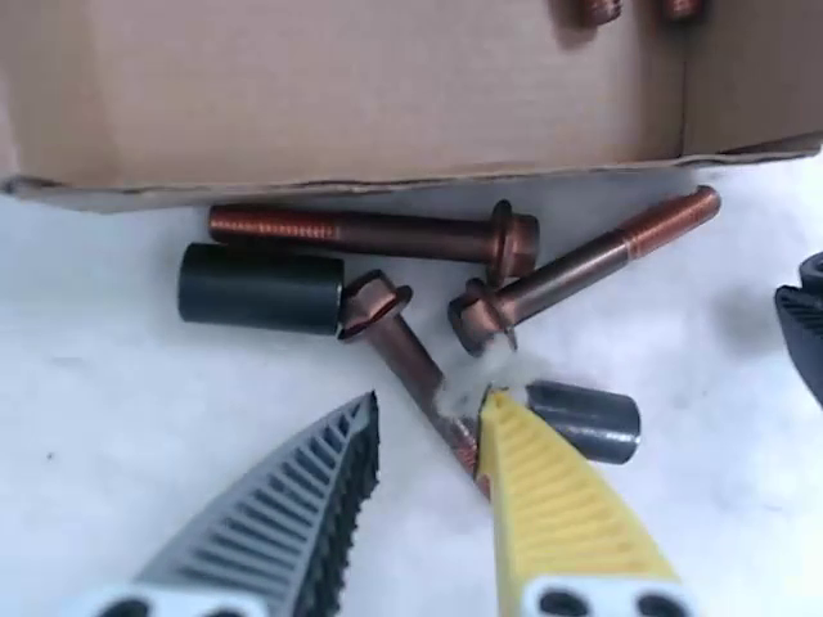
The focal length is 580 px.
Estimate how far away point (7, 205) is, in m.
0.144
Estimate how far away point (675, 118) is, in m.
0.168
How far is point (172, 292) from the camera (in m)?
0.151
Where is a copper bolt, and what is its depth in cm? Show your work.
Position in the image: (484, 314)
Edge pixels: (454, 329), (677, 238)
Apparent size = sqrt((677 - 454)**2 + (329 - 238)**2) = 241 px
True size ~ 6.8 cm
Depth = focal length * true size / apparent size = 580 * 6.8 / 241 = 16.4 cm
